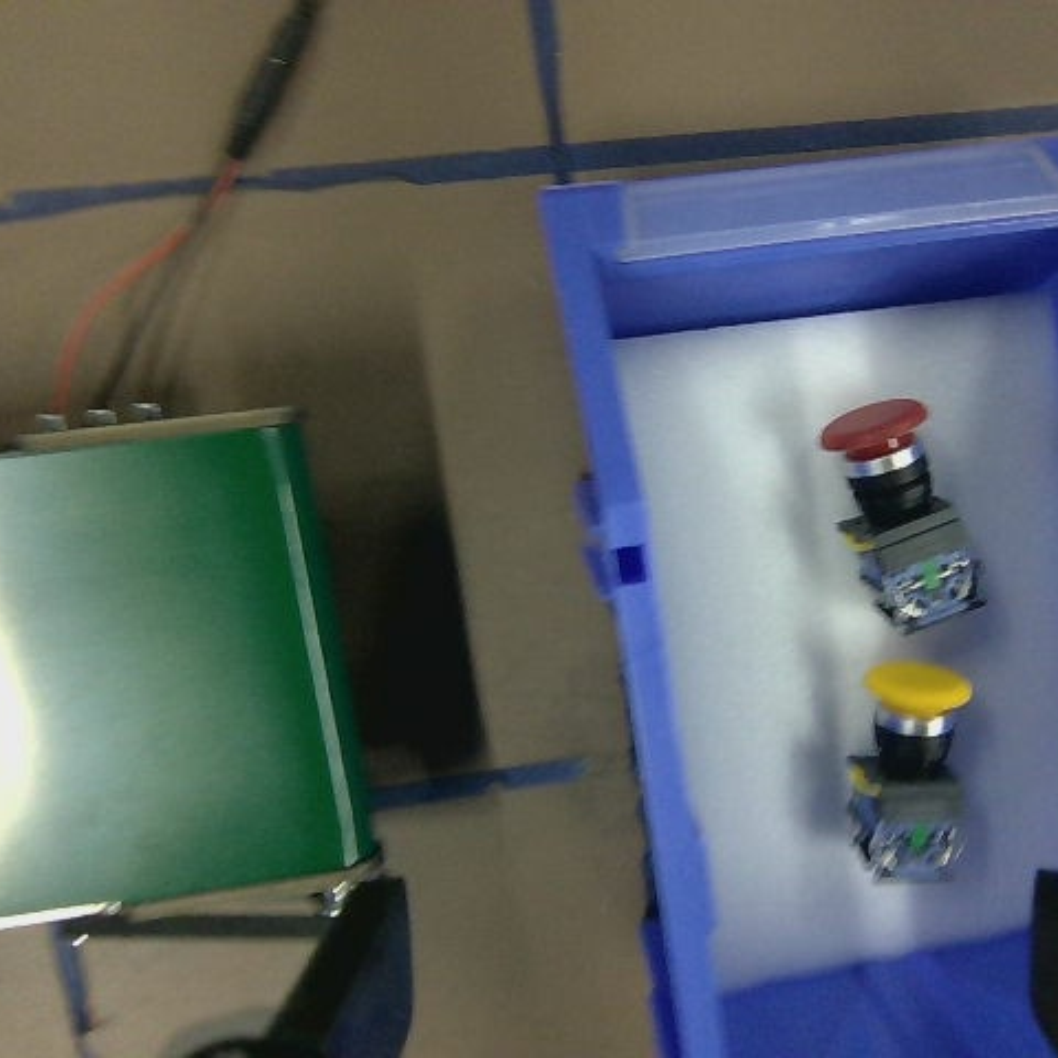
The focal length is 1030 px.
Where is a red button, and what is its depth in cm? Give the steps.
Pixel: (871, 430)
Endpoints: (825, 447), (927, 413)
Size in pixels = sqrt((927 - 825)**2 + (447 - 413)**2) = 108 px
Actual size ~ 4.0 cm
Distance = focal length * actual size / size in pixels = 1030 * 4.0 / 108 = 38.1 cm
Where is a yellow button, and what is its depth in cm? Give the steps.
Pixel: (911, 688)
Endpoints: (869, 691), (970, 691)
Size in pixels = 970 - 869 = 101 px
Actual size ~ 3.9 cm
Distance = focal length * actual size / size in pixels = 1030 * 3.9 / 101 = 39.8 cm
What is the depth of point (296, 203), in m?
0.40
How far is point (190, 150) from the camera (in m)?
0.39
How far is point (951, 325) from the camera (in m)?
0.40
